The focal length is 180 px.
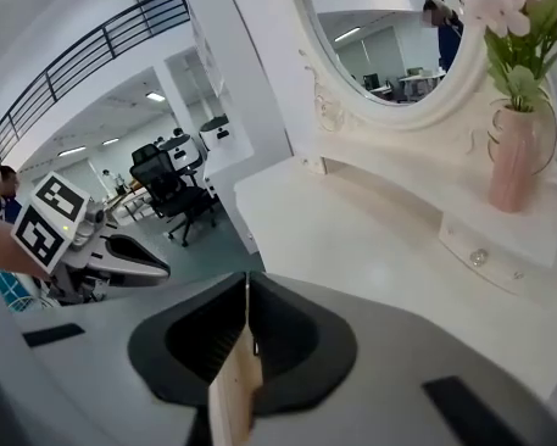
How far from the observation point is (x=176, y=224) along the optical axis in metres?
2.387

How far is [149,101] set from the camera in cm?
320.5

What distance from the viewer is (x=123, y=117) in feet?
10.227

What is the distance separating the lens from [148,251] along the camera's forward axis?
0.716 feet

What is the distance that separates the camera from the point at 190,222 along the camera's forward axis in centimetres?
202.8

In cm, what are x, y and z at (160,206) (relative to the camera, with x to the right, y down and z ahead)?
(-128.9, -14.3, 177.2)

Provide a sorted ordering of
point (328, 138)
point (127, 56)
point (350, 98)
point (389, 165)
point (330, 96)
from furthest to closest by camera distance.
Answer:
point (127, 56) → point (328, 138) → point (330, 96) → point (350, 98) → point (389, 165)

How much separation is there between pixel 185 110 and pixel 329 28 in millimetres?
2842

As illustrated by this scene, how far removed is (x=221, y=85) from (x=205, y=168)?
644 mm

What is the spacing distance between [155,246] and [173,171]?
1.019 m

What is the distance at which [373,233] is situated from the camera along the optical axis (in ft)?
1.201

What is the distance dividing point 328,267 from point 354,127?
41.4 centimetres

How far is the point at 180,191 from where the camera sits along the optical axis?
6.531 ft

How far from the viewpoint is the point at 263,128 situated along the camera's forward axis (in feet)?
3.412

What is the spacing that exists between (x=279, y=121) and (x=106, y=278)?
3.780 feet

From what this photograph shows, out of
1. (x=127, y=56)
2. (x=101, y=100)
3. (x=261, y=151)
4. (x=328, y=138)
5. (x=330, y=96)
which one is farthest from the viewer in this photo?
(x=101, y=100)

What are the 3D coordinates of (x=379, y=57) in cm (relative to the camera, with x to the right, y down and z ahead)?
(25.3, -36.2, 30.3)

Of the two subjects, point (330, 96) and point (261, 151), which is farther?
point (261, 151)

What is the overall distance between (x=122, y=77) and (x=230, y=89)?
2.773 m

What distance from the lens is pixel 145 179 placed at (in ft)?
5.635

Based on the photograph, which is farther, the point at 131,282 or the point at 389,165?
the point at 389,165

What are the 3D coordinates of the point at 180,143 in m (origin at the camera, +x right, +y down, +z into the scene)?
(-1.243, -1.001, 2.000)

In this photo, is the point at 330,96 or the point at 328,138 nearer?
the point at 330,96
